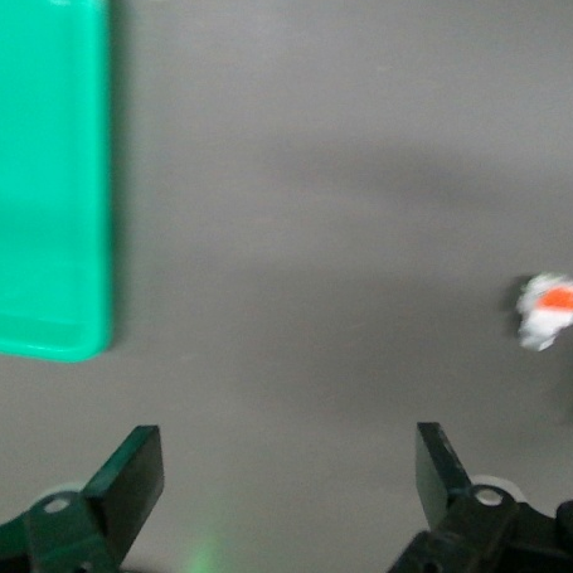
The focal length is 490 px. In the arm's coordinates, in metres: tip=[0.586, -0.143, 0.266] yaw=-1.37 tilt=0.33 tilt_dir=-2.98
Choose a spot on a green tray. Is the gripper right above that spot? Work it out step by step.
Green tray: pixel (13, 200)
Where the gripper would land: (311, 220)
Offset right in the picture ≈ -0.248 m
Offset up in the picture ≈ 0.023 m
Picture right, in the arm's axes = (cos(yaw), sin(yaw)) = (cos(-1.37), sin(-1.37)) = (0.199, -0.980)
Picture up, in the arm's axes = (-sin(yaw), cos(yaw)) = (0.980, 0.199)
Move = offset right × picture right + offset up × picture up = -0.248 × (0.199, -0.980) + 0.023 × (0.980, 0.199) = (-0.027, 0.248) m
Goal = tip + move = (0.586, -0.143) + (-0.027, 0.248) = (0.559, 0.105) m
Distance to move = √((-0.027)² + 0.248²) = 0.249 m
Lined up (within 0.02 m)? 0.249 ≥ 0.02, so no
